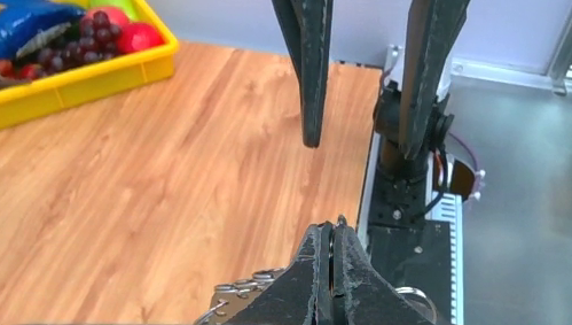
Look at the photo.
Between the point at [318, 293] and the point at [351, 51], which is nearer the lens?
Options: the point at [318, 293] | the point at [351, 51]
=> the point at [318, 293]
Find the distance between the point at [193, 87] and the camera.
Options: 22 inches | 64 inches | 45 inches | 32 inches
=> 32 inches
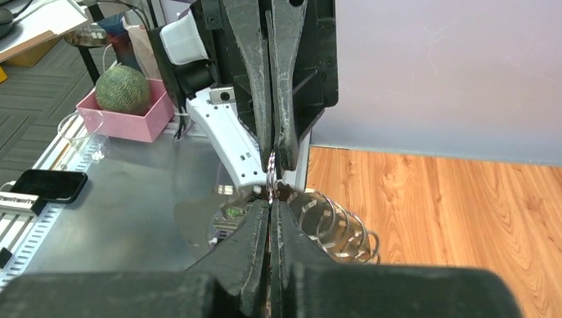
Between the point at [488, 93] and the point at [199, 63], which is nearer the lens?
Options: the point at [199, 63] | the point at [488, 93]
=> the point at [199, 63]
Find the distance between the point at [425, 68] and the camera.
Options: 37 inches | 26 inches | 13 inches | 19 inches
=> 26 inches
